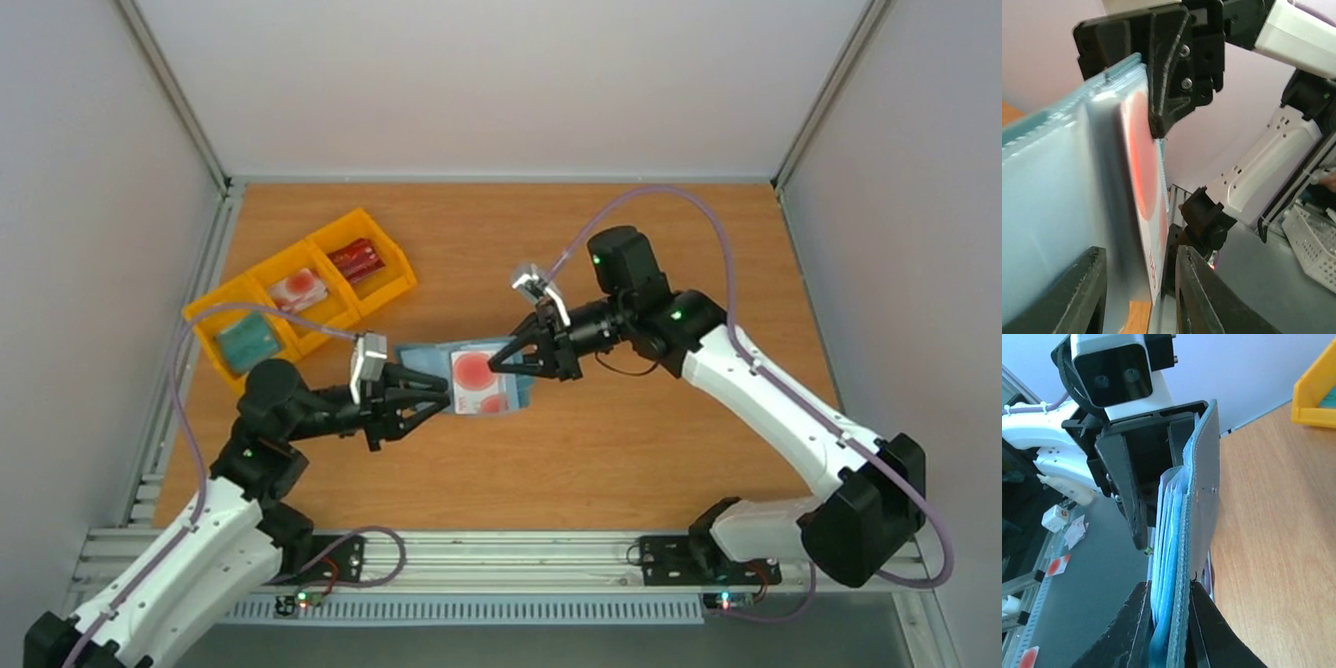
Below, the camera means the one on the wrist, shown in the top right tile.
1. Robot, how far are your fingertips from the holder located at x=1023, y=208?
4.9 cm in a straight line.
